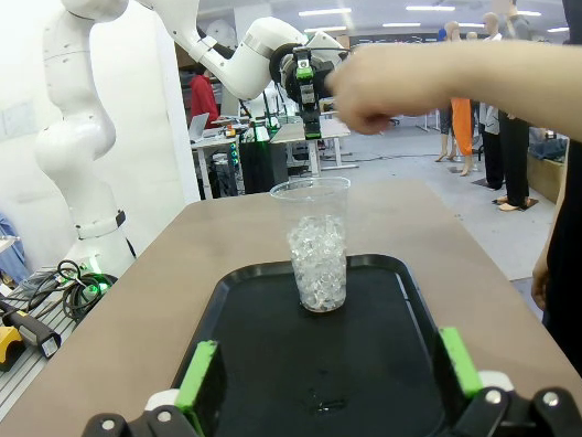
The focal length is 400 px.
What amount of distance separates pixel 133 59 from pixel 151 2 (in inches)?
44.50

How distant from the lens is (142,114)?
5.797 feet

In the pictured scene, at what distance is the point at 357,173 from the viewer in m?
4.452

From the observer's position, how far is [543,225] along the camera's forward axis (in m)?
2.558

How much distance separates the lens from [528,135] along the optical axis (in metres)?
2.817

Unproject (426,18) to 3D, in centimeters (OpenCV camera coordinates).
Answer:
(198.5, -293.9, 518.5)

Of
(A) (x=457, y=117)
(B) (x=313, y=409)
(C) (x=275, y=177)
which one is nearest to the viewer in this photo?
(B) (x=313, y=409)

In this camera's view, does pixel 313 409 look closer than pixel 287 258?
Yes

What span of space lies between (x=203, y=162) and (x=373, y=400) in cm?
297.4

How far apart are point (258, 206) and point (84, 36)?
53.6 centimetres

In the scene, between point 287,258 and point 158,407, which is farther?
point 287,258

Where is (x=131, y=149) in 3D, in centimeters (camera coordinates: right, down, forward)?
(-77.0, -33.3, 182.3)

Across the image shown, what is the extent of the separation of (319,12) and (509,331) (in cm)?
573.8

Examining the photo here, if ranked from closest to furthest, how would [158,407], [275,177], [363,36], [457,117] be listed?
[158,407] → [275,177] → [457,117] → [363,36]

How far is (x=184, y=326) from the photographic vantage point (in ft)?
1.532

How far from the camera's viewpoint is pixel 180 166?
186.7 cm

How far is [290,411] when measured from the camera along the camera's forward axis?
0.317m

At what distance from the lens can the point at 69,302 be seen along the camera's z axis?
743 millimetres

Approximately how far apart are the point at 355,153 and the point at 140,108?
3938 mm

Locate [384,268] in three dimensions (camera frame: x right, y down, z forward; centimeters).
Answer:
(12.5, 6.7, 52.7)

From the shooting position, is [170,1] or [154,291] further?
[170,1]

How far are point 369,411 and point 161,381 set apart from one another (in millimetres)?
208

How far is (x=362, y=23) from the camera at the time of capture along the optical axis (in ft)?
17.220
